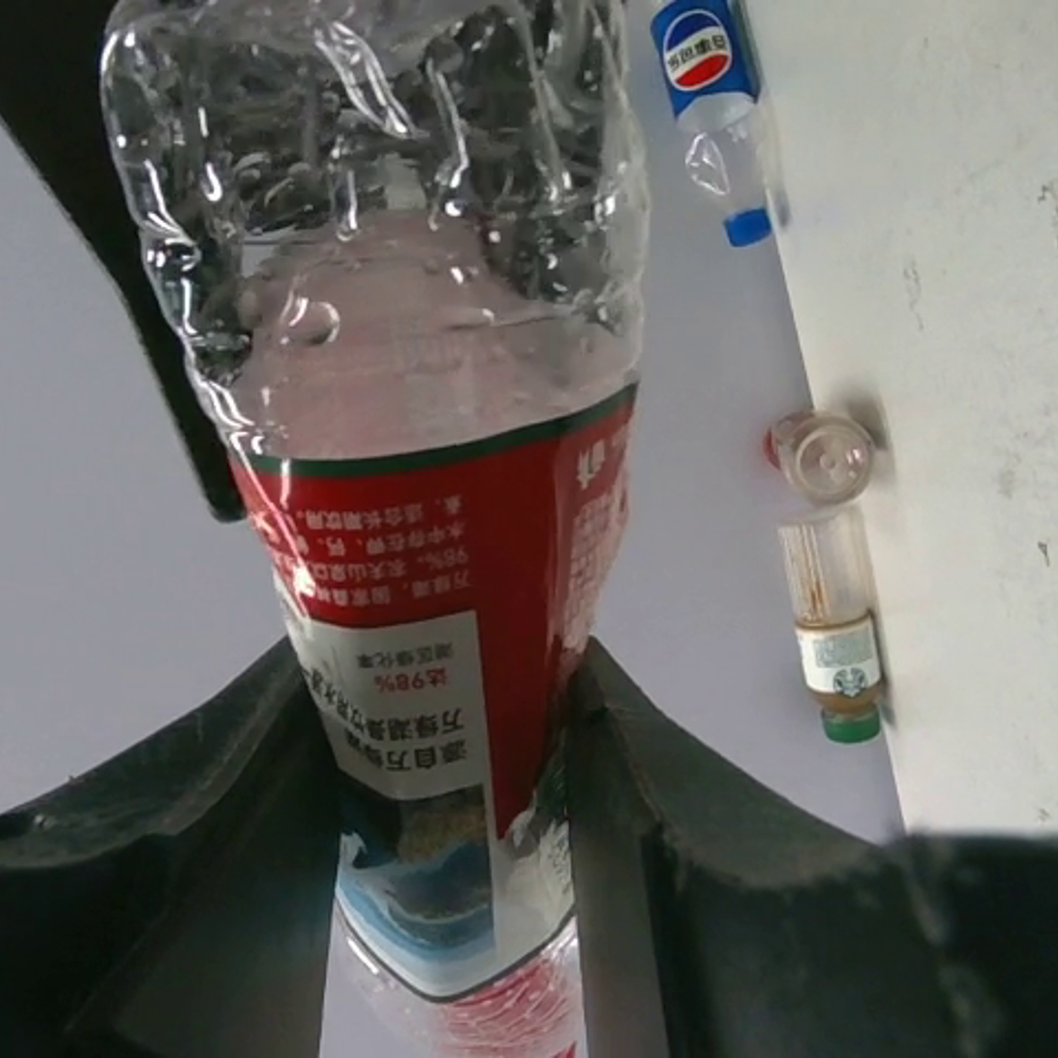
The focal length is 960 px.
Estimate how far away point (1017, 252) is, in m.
0.401
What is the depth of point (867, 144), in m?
0.515
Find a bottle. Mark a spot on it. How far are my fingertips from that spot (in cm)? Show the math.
Where the fingertips would meet: at (453, 649), depth ≈ 14.9 cm
Bottle: at (708, 71), depth ≈ 65.0 cm
Forward = object depth − fingertip depth = 65.0 − 14.9 = 50.1 cm
Right of the fingertips ≈ 15.8 cm
Down from the fingertips ≈ -33.8 cm
Distance = √(forward² + right² + down²) = √(50.1² + 15.8² + (-33.8)²) = 62.5 cm
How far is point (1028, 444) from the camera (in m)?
0.428
